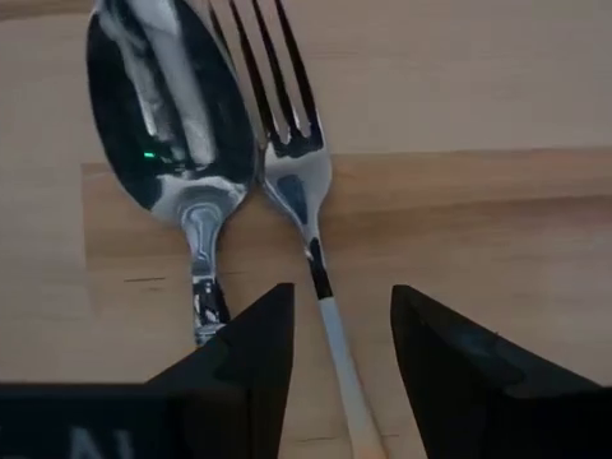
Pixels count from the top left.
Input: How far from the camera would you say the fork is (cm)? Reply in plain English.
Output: Its depth is about 10.7 centimetres.
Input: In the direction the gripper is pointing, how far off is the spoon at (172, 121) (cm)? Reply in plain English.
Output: 0.6 centimetres along the approach axis.
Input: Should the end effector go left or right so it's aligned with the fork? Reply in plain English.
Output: Left, that's it.
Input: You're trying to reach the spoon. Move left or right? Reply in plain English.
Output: The spoon? left.
